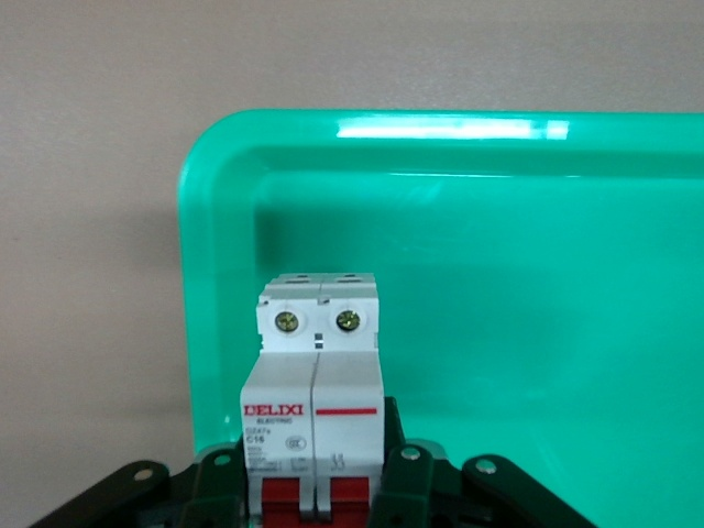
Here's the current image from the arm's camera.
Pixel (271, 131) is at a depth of 6.7 inches.
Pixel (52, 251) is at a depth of 8.4 inches.
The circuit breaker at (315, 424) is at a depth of 4.5 inches.
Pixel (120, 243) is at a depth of 8.3 inches.
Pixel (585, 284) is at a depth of 8.0 inches.
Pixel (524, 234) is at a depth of 7.8 inches.
